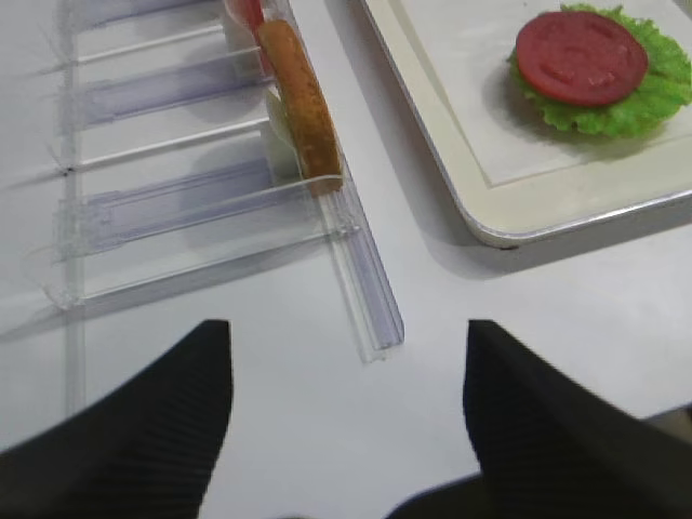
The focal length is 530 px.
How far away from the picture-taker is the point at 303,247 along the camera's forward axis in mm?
325

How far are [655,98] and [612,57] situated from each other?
39 millimetres

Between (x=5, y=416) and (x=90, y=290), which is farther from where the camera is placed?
(x=90, y=290)

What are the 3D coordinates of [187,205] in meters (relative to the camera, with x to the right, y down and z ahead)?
(-0.104, -0.019, 0.345)

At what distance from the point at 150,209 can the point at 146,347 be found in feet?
0.31

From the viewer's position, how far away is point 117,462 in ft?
0.21

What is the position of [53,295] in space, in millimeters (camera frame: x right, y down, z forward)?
(-174, 36, 315)

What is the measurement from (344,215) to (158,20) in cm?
25.1

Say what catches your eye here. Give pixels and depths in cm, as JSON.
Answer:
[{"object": "lettuce leaf", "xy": [638, 103], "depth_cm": 33.8}, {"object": "tomato slice", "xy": [581, 58], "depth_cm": 35.1}, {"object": "tray", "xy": [469, 178], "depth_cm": 34.2}]

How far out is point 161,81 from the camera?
1.332 ft

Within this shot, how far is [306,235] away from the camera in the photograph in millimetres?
329

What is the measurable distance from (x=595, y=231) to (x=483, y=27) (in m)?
0.19

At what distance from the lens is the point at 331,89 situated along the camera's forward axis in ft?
1.29

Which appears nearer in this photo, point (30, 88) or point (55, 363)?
point (55, 363)

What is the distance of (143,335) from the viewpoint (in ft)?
0.99

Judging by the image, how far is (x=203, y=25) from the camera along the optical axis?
0.44 metres

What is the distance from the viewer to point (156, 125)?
383mm

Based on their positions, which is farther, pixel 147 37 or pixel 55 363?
pixel 147 37
